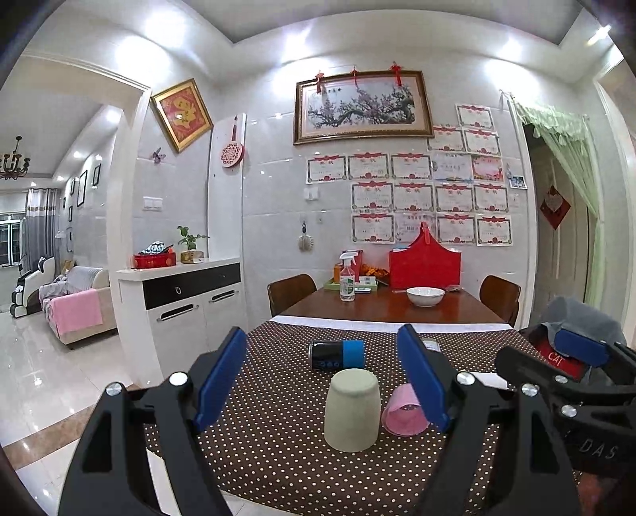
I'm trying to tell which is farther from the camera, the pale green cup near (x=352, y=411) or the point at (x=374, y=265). point at (x=374, y=265)
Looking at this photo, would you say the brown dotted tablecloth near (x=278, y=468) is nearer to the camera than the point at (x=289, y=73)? yep
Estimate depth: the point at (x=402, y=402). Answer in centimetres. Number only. 29.3
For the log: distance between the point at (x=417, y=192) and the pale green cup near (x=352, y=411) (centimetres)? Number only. 145.9
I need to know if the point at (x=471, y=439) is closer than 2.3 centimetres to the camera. nope
